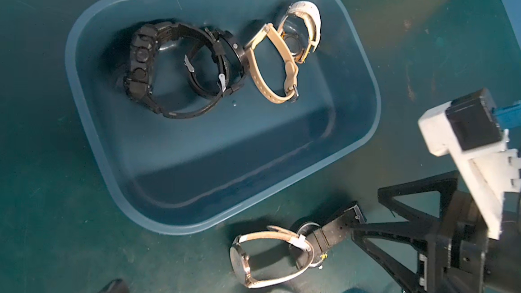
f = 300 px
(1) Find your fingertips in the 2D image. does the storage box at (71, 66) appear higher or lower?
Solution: Higher
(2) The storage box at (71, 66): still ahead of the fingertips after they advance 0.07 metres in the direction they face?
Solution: Yes
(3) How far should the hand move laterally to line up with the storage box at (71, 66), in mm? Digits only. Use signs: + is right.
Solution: -126
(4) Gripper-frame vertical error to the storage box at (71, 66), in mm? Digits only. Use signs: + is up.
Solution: 25
